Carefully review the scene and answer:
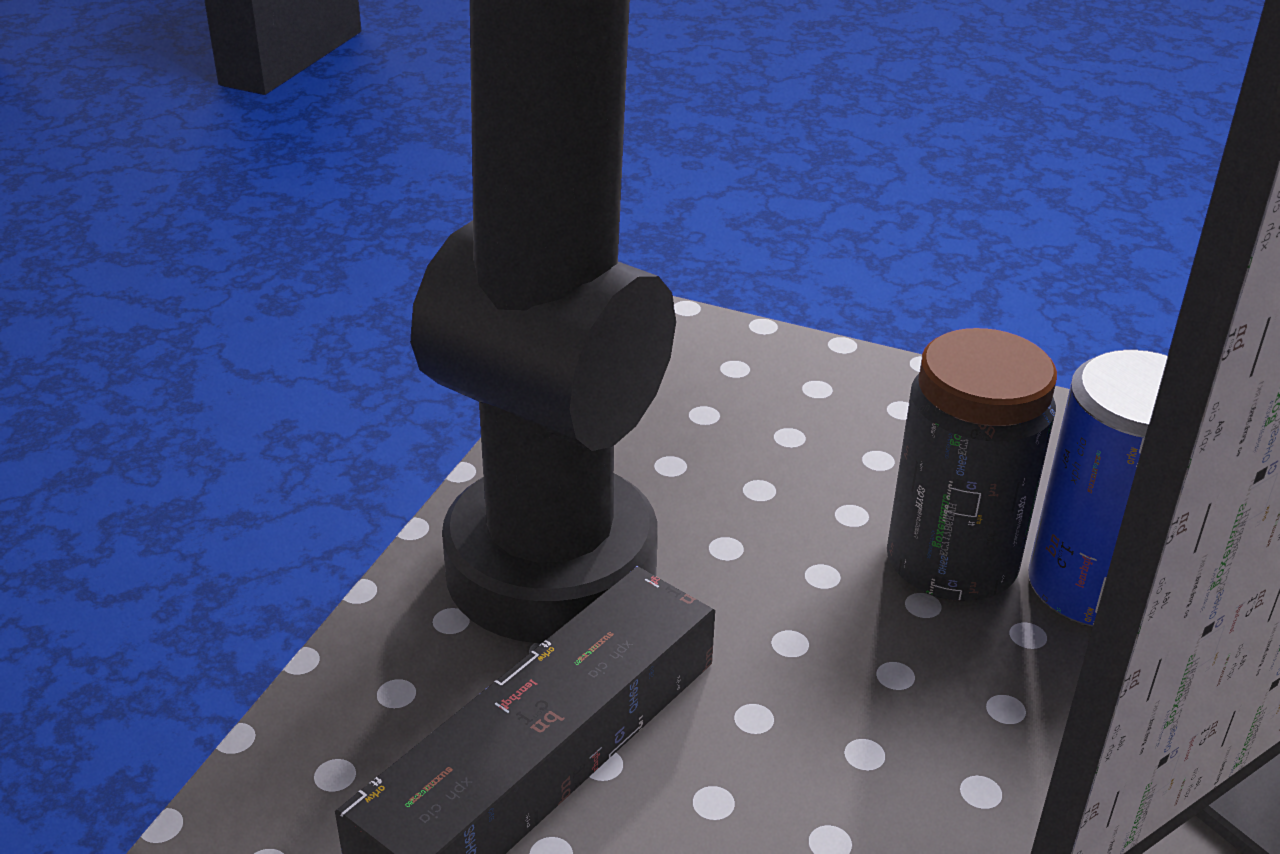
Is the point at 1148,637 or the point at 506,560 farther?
the point at 506,560

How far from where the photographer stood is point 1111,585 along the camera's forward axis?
38.8 cm

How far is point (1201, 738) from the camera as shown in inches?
18.57

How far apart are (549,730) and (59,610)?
123.4 cm

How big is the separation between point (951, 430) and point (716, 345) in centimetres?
26.2

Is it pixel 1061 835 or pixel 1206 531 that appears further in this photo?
pixel 1061 835

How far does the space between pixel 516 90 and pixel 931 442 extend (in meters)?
0.252

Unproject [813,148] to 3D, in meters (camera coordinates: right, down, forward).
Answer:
(0.309, -0.496, 2.637)

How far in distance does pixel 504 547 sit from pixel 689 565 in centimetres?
10.1

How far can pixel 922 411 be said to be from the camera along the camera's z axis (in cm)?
67.5

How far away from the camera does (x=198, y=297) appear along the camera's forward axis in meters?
2.207

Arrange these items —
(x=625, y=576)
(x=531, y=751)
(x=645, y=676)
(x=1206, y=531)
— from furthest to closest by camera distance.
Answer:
(x=625, y=576)
(x=645, y=676)
(x=531, y=751)
(x=1206, y=531)

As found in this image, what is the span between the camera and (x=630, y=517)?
0.718 metres

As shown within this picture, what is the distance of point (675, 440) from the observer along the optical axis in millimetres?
825

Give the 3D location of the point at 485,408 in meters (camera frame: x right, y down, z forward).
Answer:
(-0.068, -0.008, 0.655)

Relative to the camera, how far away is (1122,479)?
25.75 inches

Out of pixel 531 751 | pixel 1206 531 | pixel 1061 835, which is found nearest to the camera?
pixel 1206 531

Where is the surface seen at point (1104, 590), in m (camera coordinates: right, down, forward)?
(0.123, 0.043, 0.391)

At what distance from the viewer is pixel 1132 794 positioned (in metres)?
0.460

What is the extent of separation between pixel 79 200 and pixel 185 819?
2.044 metres

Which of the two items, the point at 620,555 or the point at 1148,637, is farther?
the point at 620,555

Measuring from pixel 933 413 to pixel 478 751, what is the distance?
252mm

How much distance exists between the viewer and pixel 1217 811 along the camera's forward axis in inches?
24.08
